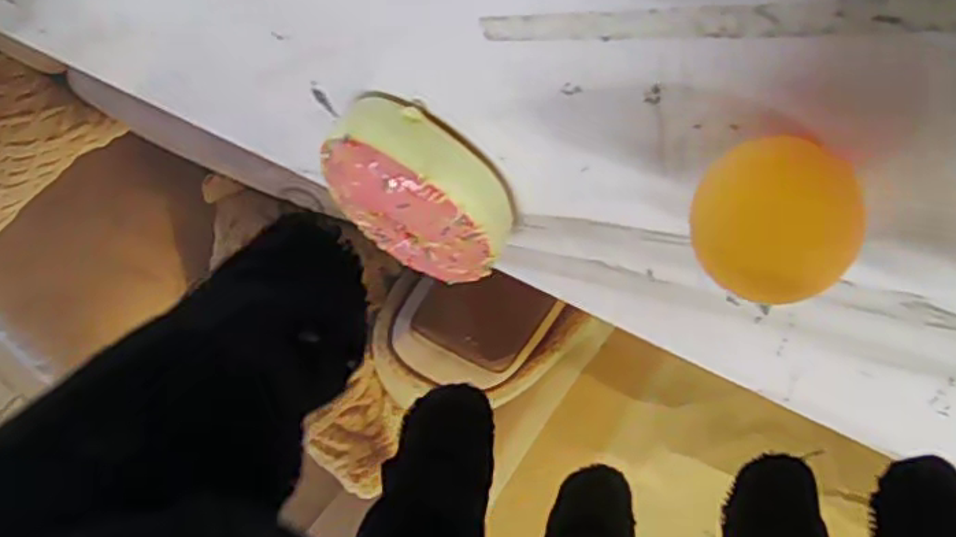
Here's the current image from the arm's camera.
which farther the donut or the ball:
donut
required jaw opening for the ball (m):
0.038
